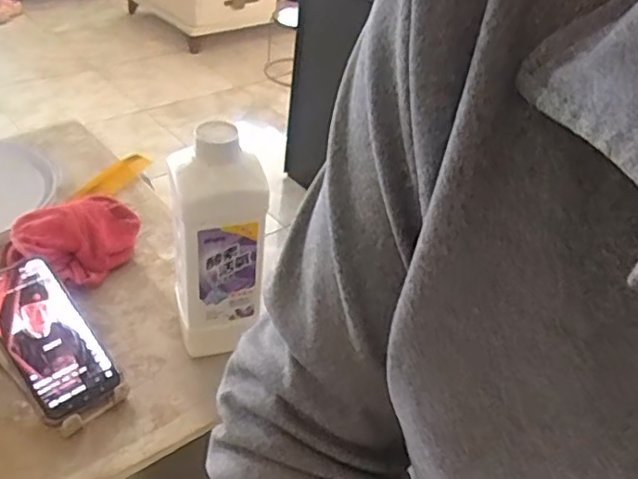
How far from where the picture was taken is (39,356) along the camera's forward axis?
562mm

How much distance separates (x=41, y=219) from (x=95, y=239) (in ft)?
0.21

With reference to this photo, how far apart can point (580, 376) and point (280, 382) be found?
0.465ft

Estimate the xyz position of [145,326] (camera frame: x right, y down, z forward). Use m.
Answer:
(-0.186, 0.093, 0.666)

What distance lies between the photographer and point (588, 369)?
20.3cm

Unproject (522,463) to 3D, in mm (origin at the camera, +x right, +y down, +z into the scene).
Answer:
(67, 74, 211)

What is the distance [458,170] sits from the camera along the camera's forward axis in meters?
0.20

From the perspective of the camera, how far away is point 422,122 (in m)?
0.21

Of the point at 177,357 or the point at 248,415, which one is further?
the point at 177,357

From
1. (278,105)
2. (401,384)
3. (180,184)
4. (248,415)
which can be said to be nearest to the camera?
(401,384)

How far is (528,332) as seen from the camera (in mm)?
210

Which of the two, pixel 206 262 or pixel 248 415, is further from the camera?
pixel 206 262

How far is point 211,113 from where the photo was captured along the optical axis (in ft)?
8.74

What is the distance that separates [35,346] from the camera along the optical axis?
22.22 inches

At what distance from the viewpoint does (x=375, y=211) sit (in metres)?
0.26

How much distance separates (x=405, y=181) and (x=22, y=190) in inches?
29.24

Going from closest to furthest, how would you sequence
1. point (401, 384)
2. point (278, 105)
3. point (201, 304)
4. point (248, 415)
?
point (401, 384)
point (248, 415)
point (201, 304)
point (278, 105)

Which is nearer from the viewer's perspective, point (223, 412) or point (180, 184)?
point (223, 412)

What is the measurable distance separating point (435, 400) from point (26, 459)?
0.44 meters

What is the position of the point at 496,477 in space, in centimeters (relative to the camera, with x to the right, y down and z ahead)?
(6.0, 8.0, 21.5)

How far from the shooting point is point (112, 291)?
69.5 cm

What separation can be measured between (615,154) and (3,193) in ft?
2.73

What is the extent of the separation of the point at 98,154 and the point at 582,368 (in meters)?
0.82
